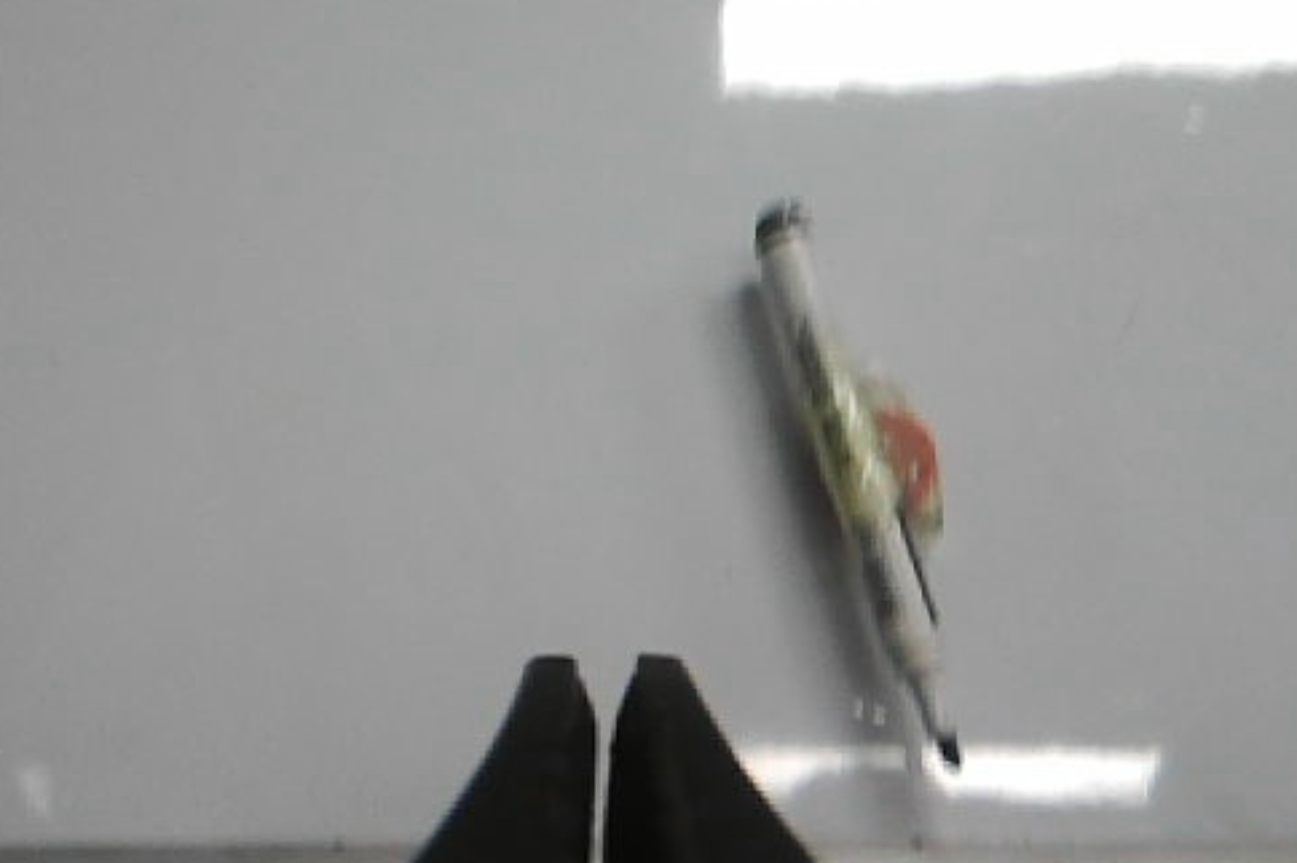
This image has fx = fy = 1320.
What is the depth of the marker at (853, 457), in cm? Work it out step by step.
True span ≈ 14.1 cm
Opposite edges: (767, 212), (959, 758)
Apparent span = √((959 - 767)² + (758 - 212)²) = 579 px
Distance = focal length · true span / apparent span = 1320 · 14.1 / 579 = 32.1 cm
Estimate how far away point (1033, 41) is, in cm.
38.2
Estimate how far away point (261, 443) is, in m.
0.346
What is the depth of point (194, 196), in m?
0.368
